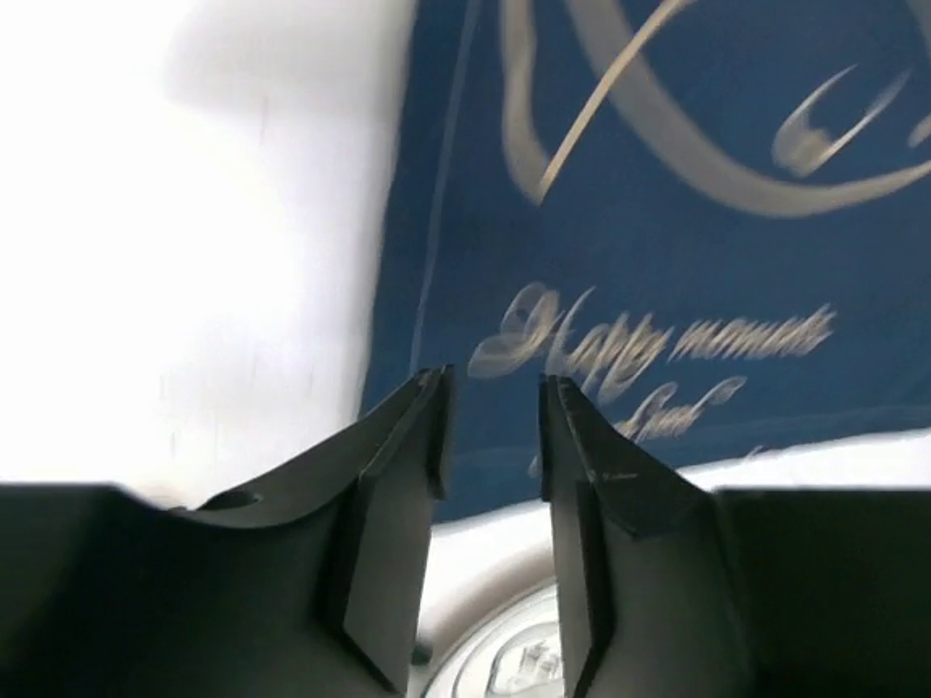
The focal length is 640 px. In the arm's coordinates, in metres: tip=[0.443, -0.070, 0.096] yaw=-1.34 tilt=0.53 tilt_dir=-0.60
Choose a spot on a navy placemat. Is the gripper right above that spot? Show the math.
Navy placemat: at (716, 176)
Going straight down, the gripper lands at: (404, 252)
Offset right in the image ≈ 0.126 m
Offset up in the image ≈ 0.011 m
Image right, in the arm's axes = (cos(yaw), sin(yaw)) = (cos(-1.34), sin(-1.34)) = (0.229, -0.973)
Image up, in the arm's axes = (-sin(yaw), cos(yaw)) = (0.973, 0.229)
Move = offset right × image right + offset up × image up = 0.126 × (0.229, -0.973) + 0.011 × (0.973, 0.229) = (0.040, -0.120) m
Goal = tip + move = (0.443, -0.070) + (0.040, -0.120) = (0.483, -0.190) m
Distance to move = √(0.040² + (-0.120)²) = 0.126 m
Lined up (within 0.02 m)? 0.126 ≥ 0.02, so no
